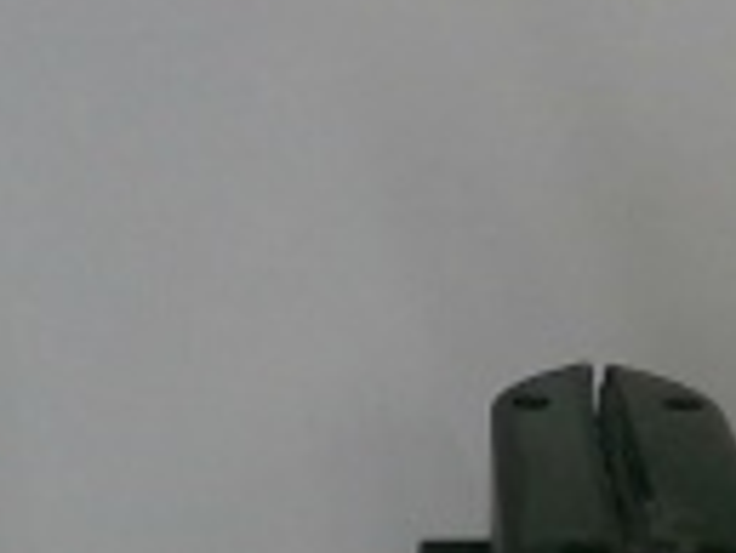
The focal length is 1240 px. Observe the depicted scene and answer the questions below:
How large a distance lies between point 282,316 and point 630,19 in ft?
0.194

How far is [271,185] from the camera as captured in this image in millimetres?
151

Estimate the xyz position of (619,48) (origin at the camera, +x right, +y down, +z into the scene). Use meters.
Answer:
(0.032, -0.028, 0.157)

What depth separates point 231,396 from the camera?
138 mm

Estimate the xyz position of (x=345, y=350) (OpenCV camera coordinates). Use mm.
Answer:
(-2, 9, 140)

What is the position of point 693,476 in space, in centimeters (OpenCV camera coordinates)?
(2.4, 1.5, 8.8)

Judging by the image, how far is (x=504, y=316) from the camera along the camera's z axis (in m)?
0.140

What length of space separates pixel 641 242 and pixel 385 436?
3.8 centimetres

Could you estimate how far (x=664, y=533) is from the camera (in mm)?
81

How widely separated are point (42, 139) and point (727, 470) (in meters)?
0.099

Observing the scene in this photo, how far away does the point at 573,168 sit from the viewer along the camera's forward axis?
14.9cm

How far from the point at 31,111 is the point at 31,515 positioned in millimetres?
52

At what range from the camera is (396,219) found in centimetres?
14.7

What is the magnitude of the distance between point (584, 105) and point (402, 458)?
0.051 meters

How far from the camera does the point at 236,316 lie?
0.468ft

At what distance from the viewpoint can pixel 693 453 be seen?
9.1 cm

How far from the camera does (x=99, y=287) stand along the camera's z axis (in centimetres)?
14.6

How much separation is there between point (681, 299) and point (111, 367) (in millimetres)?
65
